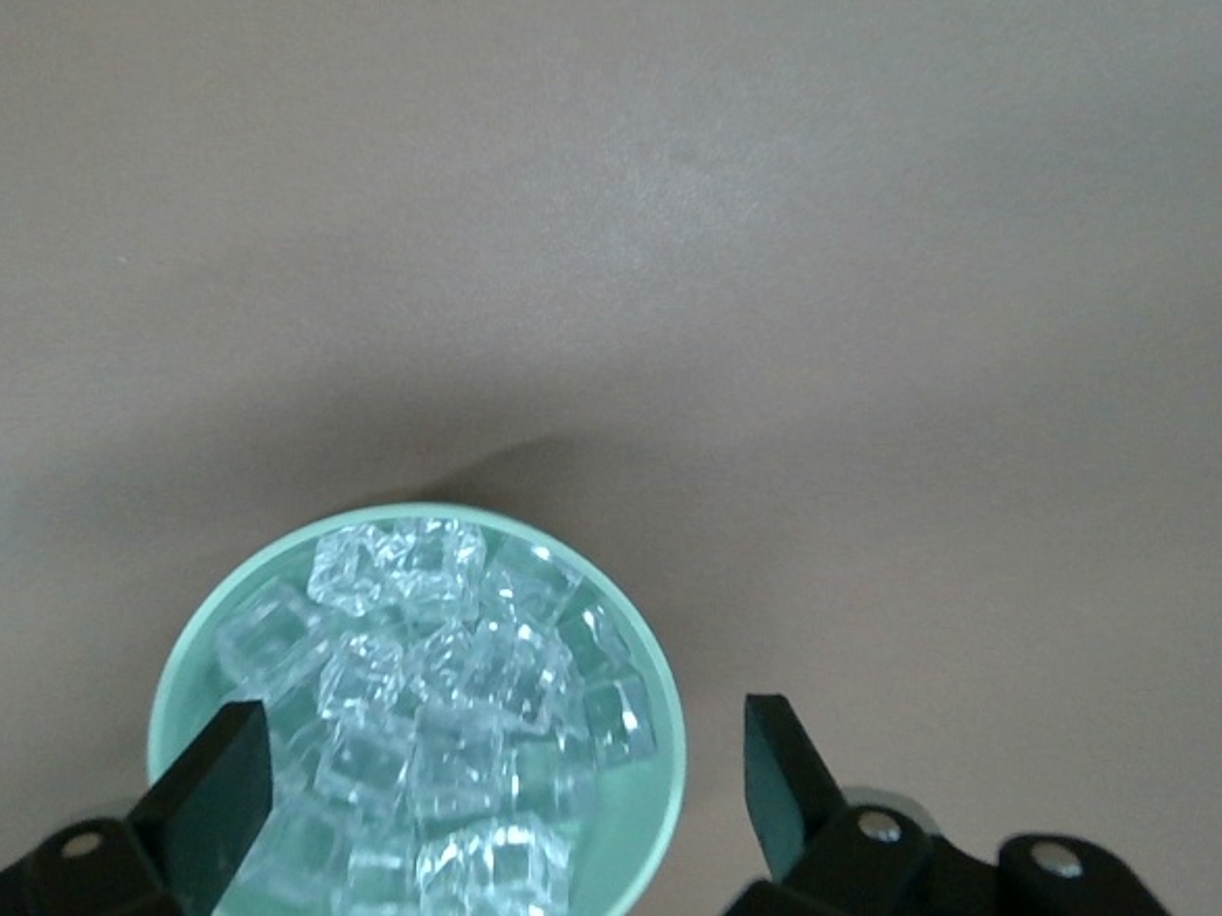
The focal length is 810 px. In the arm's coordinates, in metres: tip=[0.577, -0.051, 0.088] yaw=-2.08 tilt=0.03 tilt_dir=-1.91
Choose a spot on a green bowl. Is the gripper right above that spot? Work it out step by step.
Green bowl: pixel (648, 802)
Spot straight below the gripper: (512, 623)
Error right in the picture ~ 0.035 m
Error up in the picture ~ -0.045 m
Picture right, in the arm's axes = (cos(yaw), sin(yaw)) = (cos(-2.08), sin(-2.08)) = (-0.487, -0.873)
Picture up, in the arm's axes = (-sin(yaw), cos(yaw)) = (0.873, -0.487)
Move = error right * picture right + error up * picture up = 0.035 * (-0.487, -0.873) + (-0.045) * (0.873, -0.487) = (-0.056, -0.009) m
New position = tip + move = (0.577, -0.051) + (-0.056, -0.009) = (0.521, -0.060) m
Length of the move = sqrt((-0.056)**2 + (-0.009)**2) = 0.057 m
Lined up (within 0.02 m)? 0.057 >= 0.02, so no
